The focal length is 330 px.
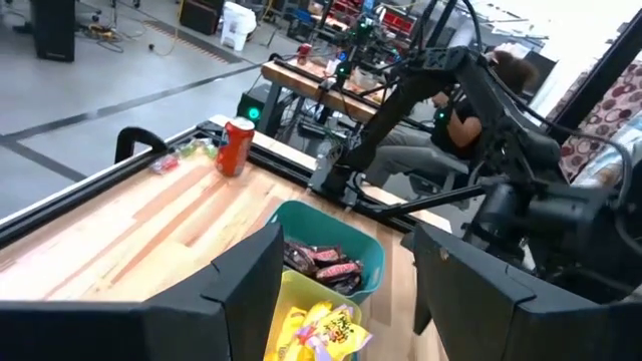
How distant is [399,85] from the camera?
0.607 m

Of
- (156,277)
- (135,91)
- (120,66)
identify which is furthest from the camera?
(120,66)

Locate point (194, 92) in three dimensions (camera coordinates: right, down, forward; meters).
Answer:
(-1.306, -0.916, 3.280)

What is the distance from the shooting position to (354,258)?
60.8cm

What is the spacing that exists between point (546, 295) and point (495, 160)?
37.3 cm

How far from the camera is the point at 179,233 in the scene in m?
0.543

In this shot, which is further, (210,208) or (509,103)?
(210,208)

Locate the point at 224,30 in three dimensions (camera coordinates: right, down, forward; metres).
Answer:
(-1.538, -2.376, 5.028)

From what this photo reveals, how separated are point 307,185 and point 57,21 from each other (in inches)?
120.72

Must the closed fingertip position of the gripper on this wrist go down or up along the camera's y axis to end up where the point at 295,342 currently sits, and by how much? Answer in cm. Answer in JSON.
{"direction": "down", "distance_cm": 18.9}

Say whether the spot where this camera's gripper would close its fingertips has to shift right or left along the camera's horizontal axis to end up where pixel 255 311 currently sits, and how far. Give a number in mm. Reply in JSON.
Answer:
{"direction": "left", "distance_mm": 26}

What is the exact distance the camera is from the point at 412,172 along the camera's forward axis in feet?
6.397

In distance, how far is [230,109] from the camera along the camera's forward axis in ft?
10.784

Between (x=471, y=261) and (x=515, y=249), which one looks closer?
(x=471, y=261)

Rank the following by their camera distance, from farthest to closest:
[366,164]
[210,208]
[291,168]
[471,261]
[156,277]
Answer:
[291,168] → [366,164] → [210,208] → [156,277] → [471,261]

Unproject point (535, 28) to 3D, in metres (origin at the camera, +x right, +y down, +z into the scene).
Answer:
(3.091, -2.253, 4.681)

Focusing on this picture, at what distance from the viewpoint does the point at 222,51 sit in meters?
4.910

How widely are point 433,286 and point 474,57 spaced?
0.483 metres

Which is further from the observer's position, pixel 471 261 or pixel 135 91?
pixel 135 91

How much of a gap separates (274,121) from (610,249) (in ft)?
6.933

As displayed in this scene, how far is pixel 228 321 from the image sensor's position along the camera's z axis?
0.195 feet

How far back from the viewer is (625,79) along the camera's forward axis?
2834mm

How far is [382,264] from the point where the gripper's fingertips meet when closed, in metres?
0.469

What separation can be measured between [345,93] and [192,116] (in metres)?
1.632

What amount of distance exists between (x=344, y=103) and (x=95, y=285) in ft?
4.936

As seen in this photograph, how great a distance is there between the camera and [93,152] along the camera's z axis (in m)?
1.960

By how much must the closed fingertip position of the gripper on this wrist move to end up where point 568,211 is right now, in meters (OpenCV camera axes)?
(0.230, 0.008, 0.205)
